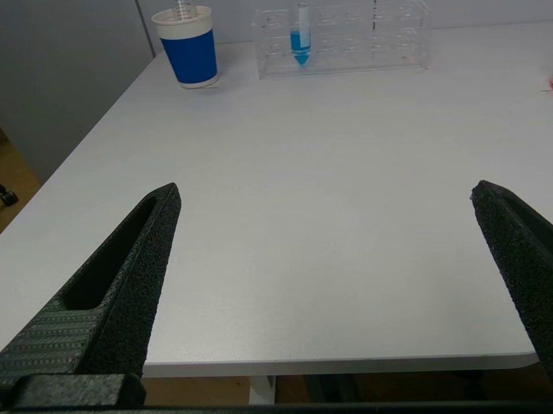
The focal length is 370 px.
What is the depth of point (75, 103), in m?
0.827
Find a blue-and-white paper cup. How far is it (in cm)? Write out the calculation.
Position in the image: (186, 35)
Edge pixels: (165, 51), (214, 45)
Size in the image = sqrt((214 - 165)**2 + (51 - 45)**2) = 49 px
Real size ~ 6.4 cm
Depth = focal length * real size / size in the image = 370 * 6.4 / 49 = 48.3 cm
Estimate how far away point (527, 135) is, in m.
0.369
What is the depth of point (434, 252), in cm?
26.8
